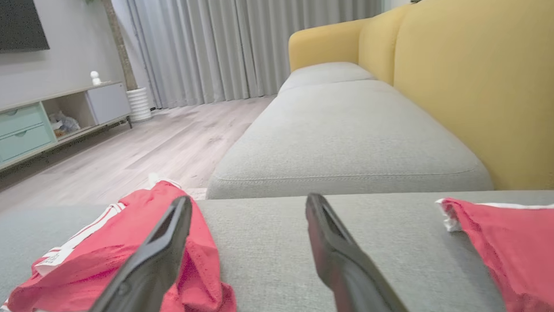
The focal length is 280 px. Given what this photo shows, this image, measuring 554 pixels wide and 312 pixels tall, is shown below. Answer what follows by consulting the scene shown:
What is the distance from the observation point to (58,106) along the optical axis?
2378 millimetres

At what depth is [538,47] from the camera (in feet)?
1.605

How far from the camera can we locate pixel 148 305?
0.066 metres

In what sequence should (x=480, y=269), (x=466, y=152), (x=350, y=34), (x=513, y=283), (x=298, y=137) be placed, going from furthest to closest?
1. (x=350, y=34)
2. (x=298, y=137)
3. (x=466, y=152)
4. (x=480, y=269)
5. (x=513, y=283)

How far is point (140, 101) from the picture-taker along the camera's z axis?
10.195 feet

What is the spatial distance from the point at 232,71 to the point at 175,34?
0.845 metres

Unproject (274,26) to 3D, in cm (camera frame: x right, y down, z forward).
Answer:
(-4.5, -148.7, 341.8)

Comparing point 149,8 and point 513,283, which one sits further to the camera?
point 149,8

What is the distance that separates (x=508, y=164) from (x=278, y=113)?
0.606m

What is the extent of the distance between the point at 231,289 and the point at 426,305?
14.6 centimetres

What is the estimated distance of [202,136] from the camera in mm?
2230

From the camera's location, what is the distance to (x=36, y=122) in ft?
6.068

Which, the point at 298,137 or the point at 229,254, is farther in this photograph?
the point at 298,137

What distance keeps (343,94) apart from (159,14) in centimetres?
328.3

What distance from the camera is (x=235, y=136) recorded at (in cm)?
207.8

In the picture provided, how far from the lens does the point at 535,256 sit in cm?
20.1

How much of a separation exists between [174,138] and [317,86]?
1.365m

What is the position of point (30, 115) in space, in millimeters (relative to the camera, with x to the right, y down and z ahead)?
(-1729, -292, 1814)

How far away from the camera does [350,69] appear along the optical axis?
1962 millimetres

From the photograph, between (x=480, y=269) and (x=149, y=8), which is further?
(x=149, y=8)

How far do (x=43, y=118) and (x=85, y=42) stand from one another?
49.06 inches

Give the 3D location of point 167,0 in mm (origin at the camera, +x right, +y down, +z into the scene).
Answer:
(-1333, -1879, 3442)

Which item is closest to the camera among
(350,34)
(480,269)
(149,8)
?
(480,269)
